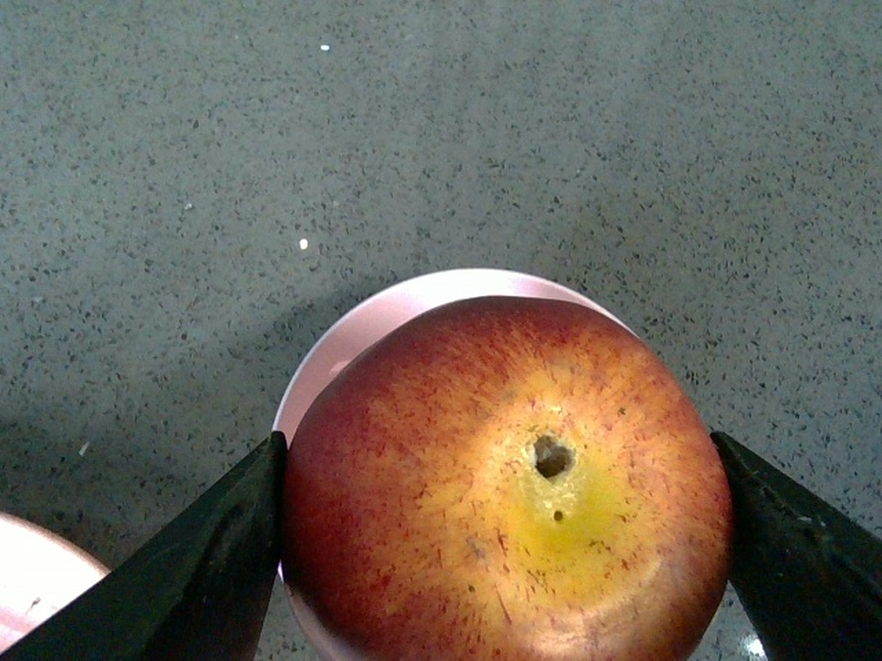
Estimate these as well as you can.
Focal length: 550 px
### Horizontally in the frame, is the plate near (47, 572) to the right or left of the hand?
left

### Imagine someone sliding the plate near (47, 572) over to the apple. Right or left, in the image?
right

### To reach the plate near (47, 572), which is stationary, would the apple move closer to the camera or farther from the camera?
farther

